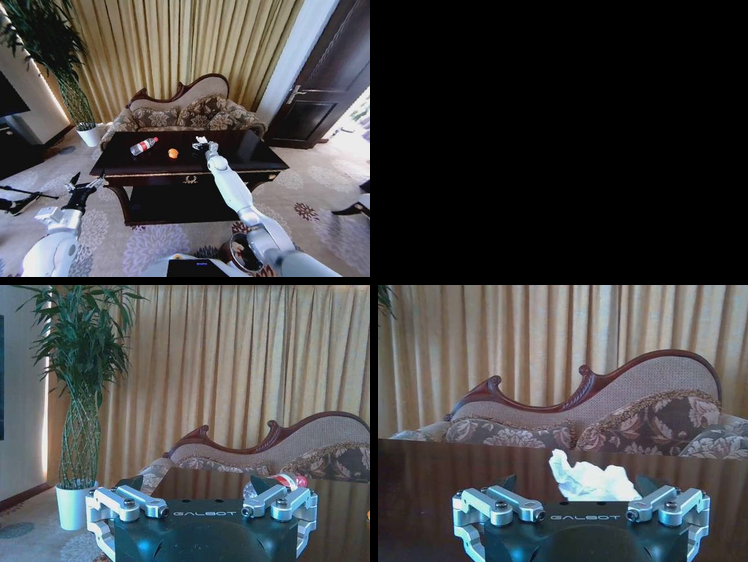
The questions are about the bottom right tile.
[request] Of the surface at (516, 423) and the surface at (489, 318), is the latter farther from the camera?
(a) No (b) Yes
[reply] (b) Yes
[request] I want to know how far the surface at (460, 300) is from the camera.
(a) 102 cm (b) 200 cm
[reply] (b) 200 cm
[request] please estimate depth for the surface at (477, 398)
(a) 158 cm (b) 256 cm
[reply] (a) 158 cm
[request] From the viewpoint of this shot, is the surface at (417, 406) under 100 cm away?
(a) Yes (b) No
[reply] (b) No
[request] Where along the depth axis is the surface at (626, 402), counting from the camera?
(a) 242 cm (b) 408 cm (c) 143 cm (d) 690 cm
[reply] (c) 143 cm
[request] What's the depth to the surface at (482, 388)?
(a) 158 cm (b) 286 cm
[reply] (a) 158 cm
